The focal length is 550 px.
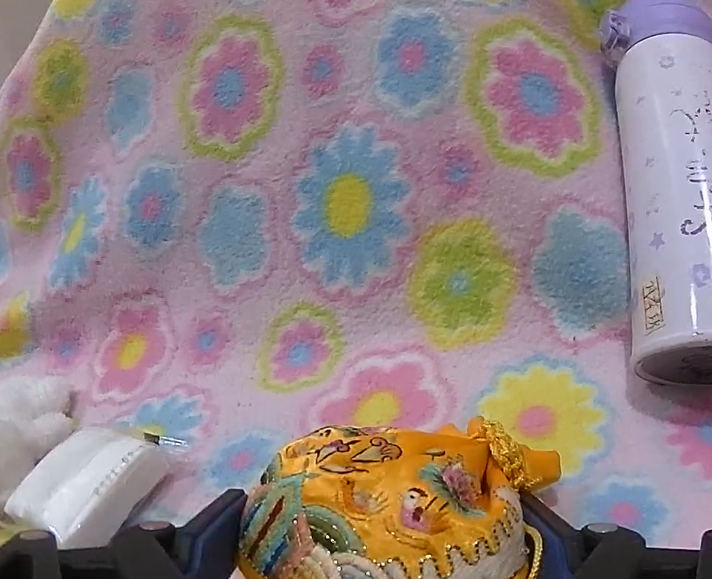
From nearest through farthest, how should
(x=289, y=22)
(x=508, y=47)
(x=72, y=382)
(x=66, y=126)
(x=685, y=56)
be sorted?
1. (x=685, y=56)
2. (x=508, y=47)
3. (x=289, y=22)
4. (x=72, y=382)
5. (x=66, y=126)

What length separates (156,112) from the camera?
12.30 inches

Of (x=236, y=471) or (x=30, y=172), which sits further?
(x=30, y=172)

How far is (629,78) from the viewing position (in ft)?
0.74

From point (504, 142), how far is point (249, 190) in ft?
0.44

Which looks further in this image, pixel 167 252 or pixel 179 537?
pixel 167 252

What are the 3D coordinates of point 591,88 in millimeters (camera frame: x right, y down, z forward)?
(114, -103, 246)

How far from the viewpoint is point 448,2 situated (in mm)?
246

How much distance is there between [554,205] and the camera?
9.15 inches

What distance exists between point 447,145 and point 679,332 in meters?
0.14

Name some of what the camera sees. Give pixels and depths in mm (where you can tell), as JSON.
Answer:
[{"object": "embroidered yellow pouch", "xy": [390, 536]}, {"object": "lilac bottle", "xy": [698, 187], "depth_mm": 179}]

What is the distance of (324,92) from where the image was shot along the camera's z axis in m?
0.27

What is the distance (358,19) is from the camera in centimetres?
26.4

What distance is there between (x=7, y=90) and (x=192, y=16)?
0.540 feet

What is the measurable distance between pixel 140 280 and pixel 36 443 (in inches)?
4.66

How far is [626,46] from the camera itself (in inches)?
8.96

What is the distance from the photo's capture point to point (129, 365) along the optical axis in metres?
0.31

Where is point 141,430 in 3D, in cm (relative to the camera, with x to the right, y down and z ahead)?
(-10.7, 6.7, 25.6)
